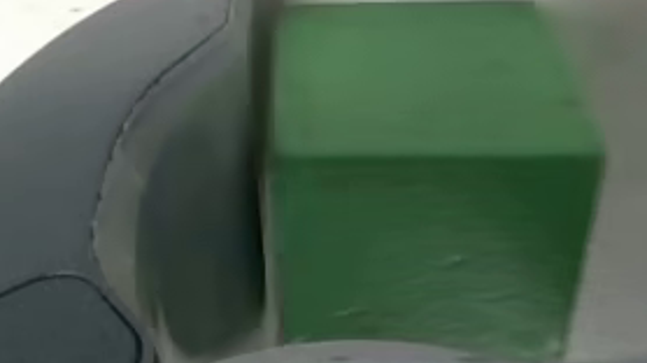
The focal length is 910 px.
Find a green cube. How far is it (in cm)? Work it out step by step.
Position in the image: (436, 166)
Opposite edges: (268, 181), (599, 181)
Span in pixels = 599 - 268 = 331 px
Real span ≈ 4.0 cm
Depth = focal length * real span / span in pixels = 910 * 4.0 / 331 = 11.0 cm
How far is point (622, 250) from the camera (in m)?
0.167
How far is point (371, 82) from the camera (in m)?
0.124
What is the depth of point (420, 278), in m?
0.118
